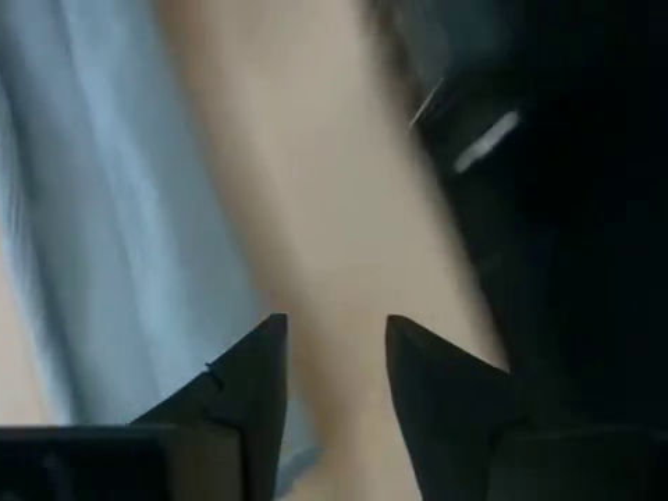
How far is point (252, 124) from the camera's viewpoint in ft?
0.653

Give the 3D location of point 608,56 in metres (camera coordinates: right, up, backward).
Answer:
(0.109, 0.078, -0.189)

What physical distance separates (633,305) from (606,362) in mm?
26

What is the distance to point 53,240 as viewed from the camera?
198 millimetres

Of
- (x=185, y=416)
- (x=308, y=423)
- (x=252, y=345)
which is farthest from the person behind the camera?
(x=308, y=423)

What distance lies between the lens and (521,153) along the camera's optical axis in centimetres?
18.8

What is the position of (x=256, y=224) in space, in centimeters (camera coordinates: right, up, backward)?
(-3.4, 1.1, -19.6)

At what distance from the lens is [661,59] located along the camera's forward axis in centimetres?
18.9

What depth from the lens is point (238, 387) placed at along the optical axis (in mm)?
68

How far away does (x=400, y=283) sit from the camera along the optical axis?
19.3cm

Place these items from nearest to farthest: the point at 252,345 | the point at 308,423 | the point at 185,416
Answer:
1. the point at 185,416
2. the point at 252,345
3. the point at 308,423

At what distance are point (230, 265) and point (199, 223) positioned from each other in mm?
23

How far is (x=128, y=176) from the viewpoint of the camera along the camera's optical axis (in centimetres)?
19.7

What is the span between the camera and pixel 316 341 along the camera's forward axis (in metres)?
0.192

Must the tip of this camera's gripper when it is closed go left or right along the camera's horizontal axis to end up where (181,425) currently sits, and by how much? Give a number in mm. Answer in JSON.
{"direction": "left", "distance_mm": 20}

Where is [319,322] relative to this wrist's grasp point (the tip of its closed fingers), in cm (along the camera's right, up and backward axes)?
(-0.7, -1.1, -8.3)

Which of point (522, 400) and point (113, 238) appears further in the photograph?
point (113, 238)

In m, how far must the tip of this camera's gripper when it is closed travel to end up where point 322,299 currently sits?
0.084

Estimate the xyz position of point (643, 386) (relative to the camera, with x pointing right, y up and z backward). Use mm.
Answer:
(121, -53, -185)

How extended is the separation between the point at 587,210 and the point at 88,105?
0.221m

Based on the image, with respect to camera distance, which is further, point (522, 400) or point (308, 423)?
point (308, 423)

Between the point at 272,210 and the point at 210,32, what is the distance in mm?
87

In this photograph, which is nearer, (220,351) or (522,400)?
(522,400)

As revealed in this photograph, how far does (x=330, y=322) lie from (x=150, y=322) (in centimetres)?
8.0

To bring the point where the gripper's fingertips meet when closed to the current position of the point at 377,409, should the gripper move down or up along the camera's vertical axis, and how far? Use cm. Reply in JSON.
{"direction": "down", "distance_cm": 4.7}

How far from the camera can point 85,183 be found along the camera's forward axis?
0.199 m

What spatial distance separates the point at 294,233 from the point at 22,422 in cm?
15.2
